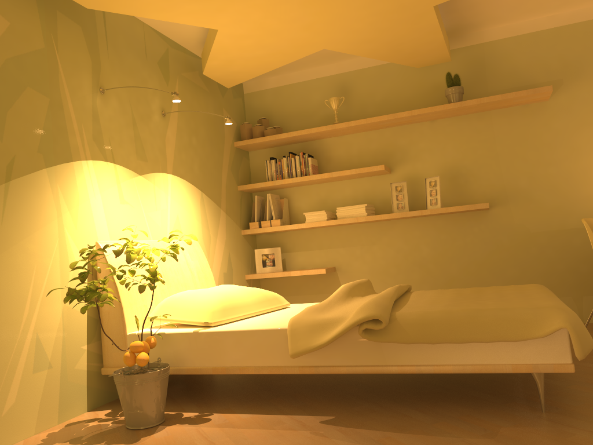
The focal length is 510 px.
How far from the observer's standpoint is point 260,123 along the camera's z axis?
474 centimetres

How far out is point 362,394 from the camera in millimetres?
2544

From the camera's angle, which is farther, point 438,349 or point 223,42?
point 223,42

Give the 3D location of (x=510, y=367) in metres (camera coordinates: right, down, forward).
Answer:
(0.86, 0.58, 2.06)

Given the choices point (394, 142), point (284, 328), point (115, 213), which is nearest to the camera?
point (284, 328)

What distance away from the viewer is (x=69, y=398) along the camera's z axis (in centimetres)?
259

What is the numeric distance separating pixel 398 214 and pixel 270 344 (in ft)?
6.66

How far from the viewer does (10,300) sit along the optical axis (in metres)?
2.33

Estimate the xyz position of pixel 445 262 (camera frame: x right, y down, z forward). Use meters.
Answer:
(1.24, 0.33, 4.26)

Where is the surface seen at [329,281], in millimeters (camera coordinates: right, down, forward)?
(299, 533, 4608)

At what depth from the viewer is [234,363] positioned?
2.49m

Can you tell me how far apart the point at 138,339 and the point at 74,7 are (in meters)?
1.90

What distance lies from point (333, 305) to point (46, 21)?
2127 millimetres

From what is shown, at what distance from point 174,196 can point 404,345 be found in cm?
209

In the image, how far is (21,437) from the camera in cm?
231

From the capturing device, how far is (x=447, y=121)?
428cm

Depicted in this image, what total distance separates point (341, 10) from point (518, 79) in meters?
1.81

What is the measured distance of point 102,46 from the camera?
3106 millimetres

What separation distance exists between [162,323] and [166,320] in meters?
0.26

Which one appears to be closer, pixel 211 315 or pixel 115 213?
pixel 211 315

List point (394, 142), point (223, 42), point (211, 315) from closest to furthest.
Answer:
point (211, 315) < point (223, 42) < point (394, 142)

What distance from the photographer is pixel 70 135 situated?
279 centimetres

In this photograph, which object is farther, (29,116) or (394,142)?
(394,142)
